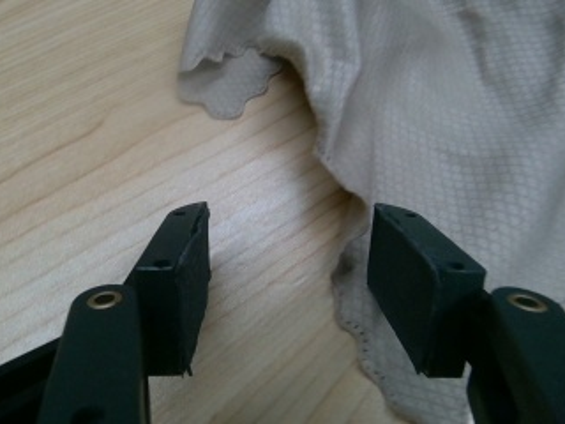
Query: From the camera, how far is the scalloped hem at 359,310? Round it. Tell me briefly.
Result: Roughly 4 in from the viewpoint.
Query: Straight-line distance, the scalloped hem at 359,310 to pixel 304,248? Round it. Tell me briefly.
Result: About 1 in apart.
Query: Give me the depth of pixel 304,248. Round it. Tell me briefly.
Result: About 5 in from the camera.
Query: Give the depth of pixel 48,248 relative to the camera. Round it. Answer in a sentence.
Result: It's 4 in away.
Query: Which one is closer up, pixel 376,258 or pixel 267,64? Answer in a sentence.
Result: It looks like pixel 376,258 is nearer.
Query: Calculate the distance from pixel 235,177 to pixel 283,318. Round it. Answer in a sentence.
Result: I'd say 2 in.
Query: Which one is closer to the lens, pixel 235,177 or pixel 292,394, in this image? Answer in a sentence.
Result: I'd say pixel 292,394.
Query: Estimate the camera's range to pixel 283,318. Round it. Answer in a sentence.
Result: Its depth is about 4 in.
